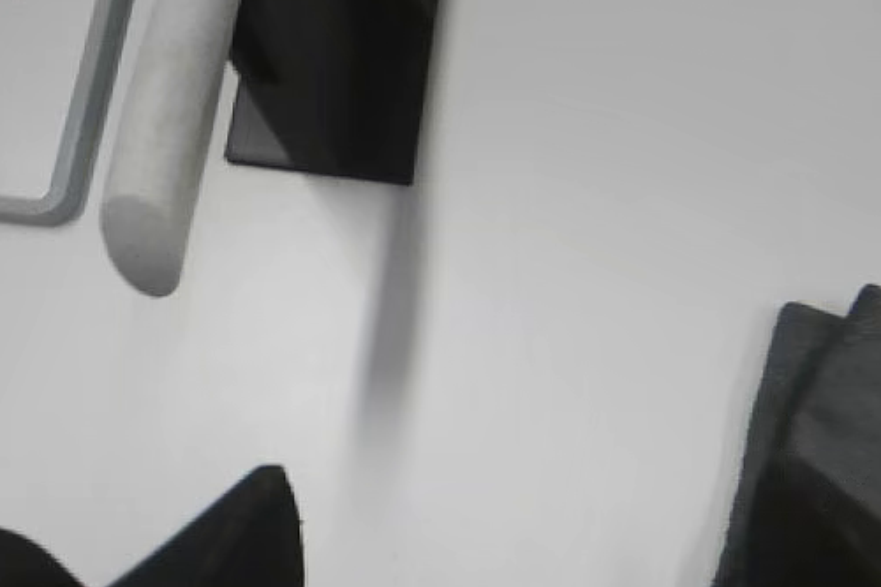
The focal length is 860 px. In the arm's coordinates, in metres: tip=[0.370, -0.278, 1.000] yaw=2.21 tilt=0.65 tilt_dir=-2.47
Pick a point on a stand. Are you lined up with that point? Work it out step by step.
Stand: at (332, 67)
Spot straight below the gripper: (532, 542)
Error right in the image: about -0.076 m
Error up in the image: about 0.180 m
Image right, in the arm's axes = (cos(yaw), sin(yaw)) = (cos(2.21), sin(2.21)) = (-0.597, 0.803)
Image up, in the arm's axes = (-sin(yaw), cos(yaw)) = (-0.803, -0.597)
Move = error right * image right + error up * image up = -0.076 * (-0.597, 0.803) + 0.180 * (-0.803, -0.597) = (-0.099, -0.168) m
Goal = tip + move = (0.370, -0.278) + (-0.099, -0.168) = (0.271, -0.446) m
Length of the move = sqrt((-0.099)^2 + (-0.168)^2) = 0.195 m
Lined up (within 0.02 m)? 0.195 >= 0.02, so no
